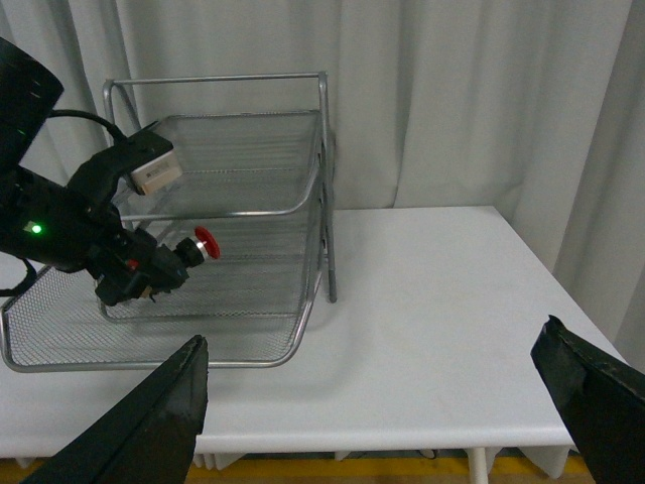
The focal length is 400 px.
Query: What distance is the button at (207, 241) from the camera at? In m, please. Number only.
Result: 0.389
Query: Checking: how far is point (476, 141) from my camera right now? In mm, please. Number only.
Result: 672
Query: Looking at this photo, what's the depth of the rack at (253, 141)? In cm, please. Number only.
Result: 65.8
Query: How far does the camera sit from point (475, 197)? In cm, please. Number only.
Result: 74.5
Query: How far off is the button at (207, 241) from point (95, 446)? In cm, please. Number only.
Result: 33.4
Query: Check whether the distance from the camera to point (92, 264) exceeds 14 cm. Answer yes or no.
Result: yes
